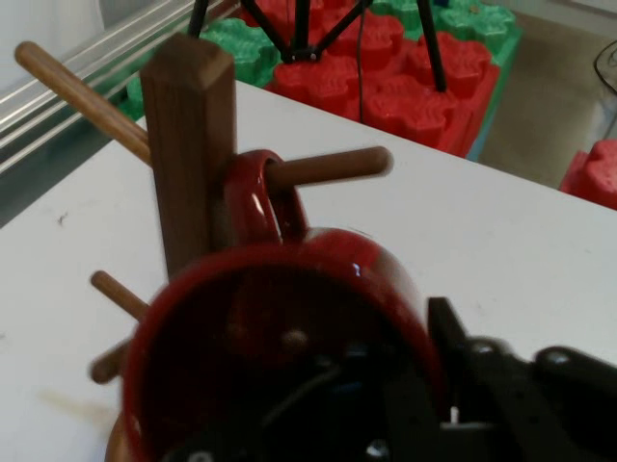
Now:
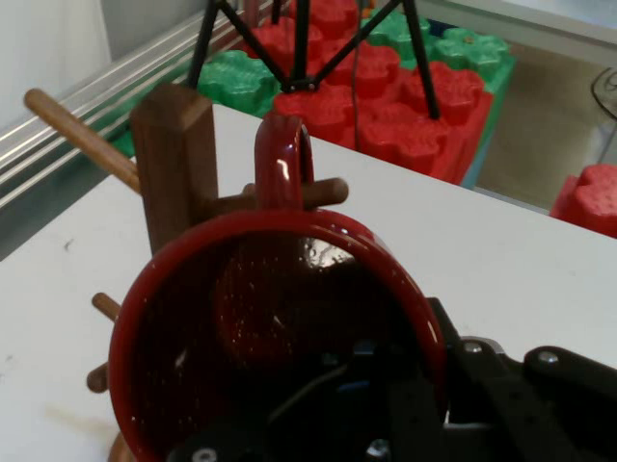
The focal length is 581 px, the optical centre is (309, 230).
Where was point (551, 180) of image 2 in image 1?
[553, 156]
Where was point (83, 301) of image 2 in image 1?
[80, 279]
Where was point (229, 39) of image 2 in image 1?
[227, 7]
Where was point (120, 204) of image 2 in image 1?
[116, 177]
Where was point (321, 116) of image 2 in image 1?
[323, 88]
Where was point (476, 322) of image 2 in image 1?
[489, 302]
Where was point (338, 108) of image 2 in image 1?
[341, 79]
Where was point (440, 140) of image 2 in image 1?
[446, 113]
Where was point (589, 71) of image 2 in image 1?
[592, 47]
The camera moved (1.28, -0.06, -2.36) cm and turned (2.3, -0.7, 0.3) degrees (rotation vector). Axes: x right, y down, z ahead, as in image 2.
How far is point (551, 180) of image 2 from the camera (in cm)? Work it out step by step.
In image 1: (553, 156)
Lens distortion: small
Without the rotation = (553, 156) rotated by (-2.3, 0.7, -0.3) degrees = (560, 178)
Shift in x = 560 - 551 = 9 px, too small to triangulate
Depth by eye ≈ 160.6 cm
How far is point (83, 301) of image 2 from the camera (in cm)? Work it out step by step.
In image 1: (80, 279)
Lens distortion: small
Without the rotation = (80, 279) rotated by (-2.3, 0.7, -0.3) degrees = (88, 303)
Shift in x = 88 - 83 = 5 px, too small to triangulate
Depth by eye ≈ 54.0 cm
